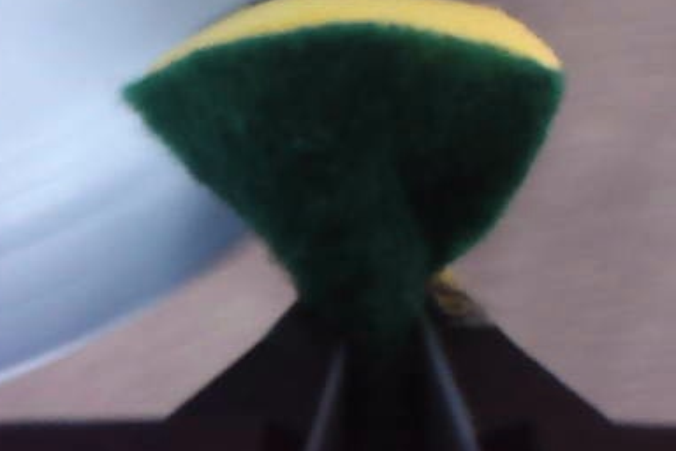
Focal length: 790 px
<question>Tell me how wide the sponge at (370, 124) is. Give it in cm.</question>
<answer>4.6 centimeters</answer>
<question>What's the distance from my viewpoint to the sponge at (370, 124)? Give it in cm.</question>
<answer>10.1 centimeters</answer>
